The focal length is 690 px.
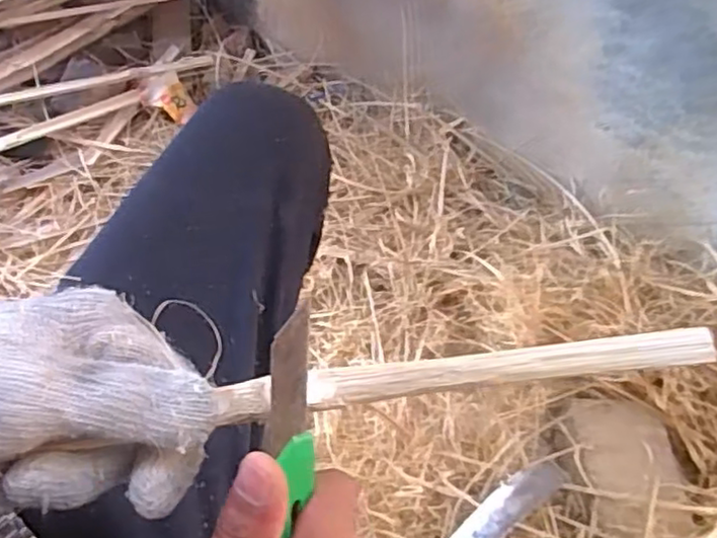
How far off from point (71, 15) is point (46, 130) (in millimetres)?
228

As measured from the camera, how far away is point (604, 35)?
0.84 m

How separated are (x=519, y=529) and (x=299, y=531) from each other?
569mm

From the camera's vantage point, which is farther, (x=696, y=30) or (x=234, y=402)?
(x=696, y=30)

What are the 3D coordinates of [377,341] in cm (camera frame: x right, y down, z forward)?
(1.9, 9.0, 87.8)

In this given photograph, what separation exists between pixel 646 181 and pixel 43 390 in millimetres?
860

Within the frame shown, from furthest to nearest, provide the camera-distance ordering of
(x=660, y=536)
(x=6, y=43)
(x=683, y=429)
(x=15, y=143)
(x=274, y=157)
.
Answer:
(x=6, y=43)
(x=15, y=143)
(x=683, y=429)
(x=660, y=536)
(x=274, y=157)

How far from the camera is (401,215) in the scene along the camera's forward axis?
3.161ft

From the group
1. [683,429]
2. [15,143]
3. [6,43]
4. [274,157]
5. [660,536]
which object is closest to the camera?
[274,157]

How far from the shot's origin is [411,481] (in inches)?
29.29

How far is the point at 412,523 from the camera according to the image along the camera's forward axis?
735 mm

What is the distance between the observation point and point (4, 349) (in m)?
0.22

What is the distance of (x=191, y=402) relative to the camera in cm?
22.6

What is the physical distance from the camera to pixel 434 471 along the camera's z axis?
0.77 meters

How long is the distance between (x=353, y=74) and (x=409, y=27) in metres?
0.13

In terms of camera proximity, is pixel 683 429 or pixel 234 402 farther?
pixel 683 429

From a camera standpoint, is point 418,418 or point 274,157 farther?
point 418,418

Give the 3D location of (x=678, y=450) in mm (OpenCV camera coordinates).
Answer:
(361, 209, 878)

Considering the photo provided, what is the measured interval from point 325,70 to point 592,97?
424 mm

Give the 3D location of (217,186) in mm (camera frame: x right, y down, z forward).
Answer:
(-91, -53, 431)

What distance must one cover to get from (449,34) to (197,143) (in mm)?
616

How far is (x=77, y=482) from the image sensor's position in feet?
0.76

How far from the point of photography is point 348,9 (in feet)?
3.46
